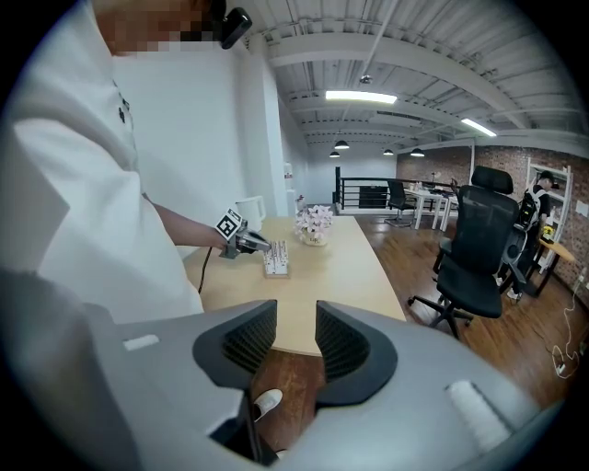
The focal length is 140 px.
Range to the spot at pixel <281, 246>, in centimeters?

47.0 centimeters.

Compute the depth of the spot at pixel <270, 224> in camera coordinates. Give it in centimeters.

102.7 centimeters.

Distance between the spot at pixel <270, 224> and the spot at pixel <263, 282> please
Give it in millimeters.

605 millimeters.

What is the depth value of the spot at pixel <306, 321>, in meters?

0.335 meters.

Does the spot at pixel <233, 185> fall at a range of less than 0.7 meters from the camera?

No.

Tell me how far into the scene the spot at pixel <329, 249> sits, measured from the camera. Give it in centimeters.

65.8 centimeters.

